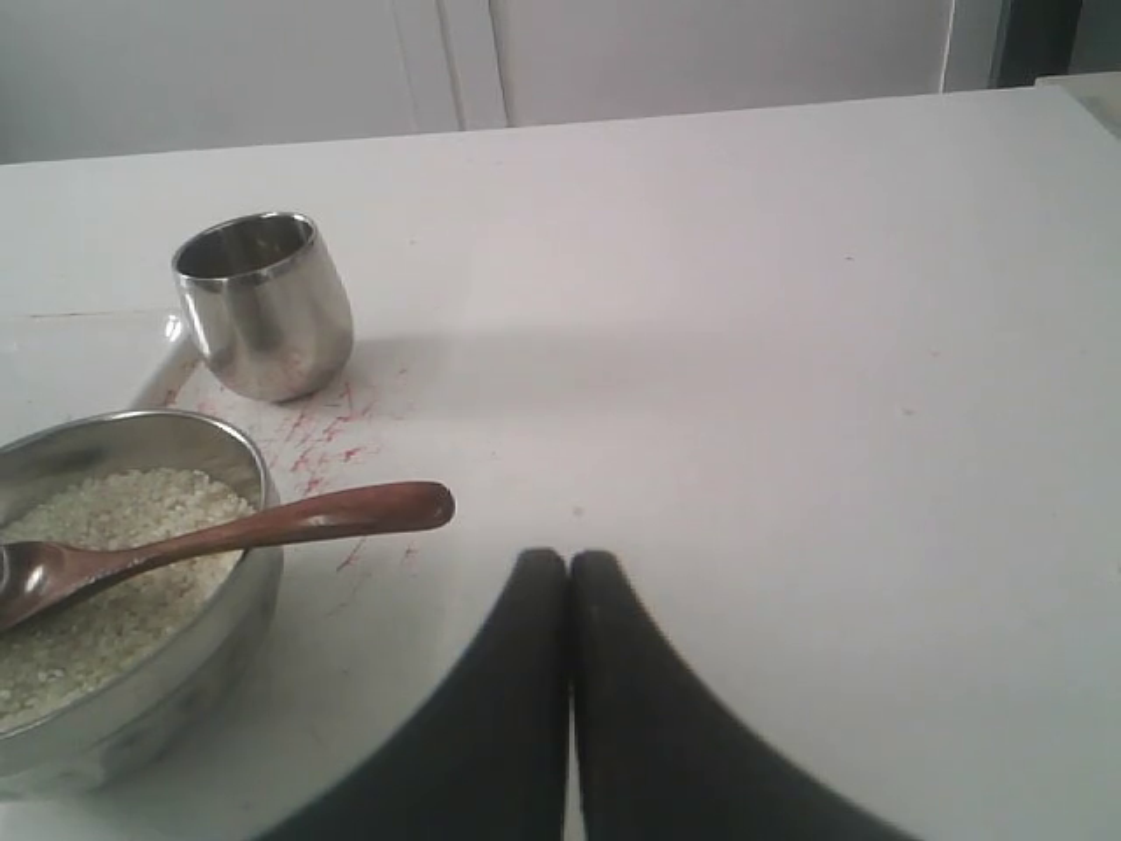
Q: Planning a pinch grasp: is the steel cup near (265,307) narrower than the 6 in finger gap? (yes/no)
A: yes
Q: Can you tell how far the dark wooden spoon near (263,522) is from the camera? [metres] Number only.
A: 0.266
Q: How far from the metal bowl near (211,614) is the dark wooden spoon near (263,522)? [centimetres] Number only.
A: 3.0
